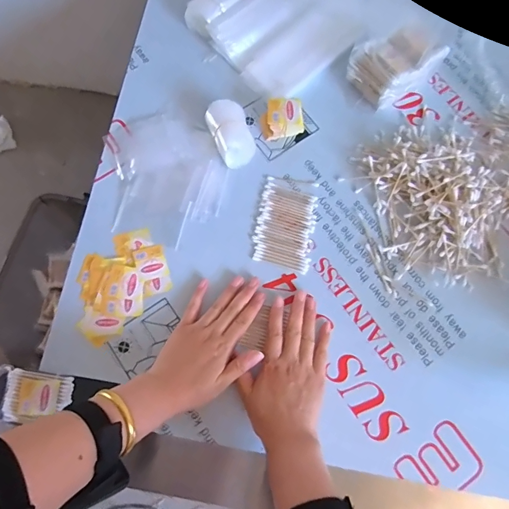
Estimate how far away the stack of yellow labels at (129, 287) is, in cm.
50.2
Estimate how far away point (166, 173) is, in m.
0.53
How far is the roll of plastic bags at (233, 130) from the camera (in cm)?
53.7
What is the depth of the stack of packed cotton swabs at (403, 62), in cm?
54.3
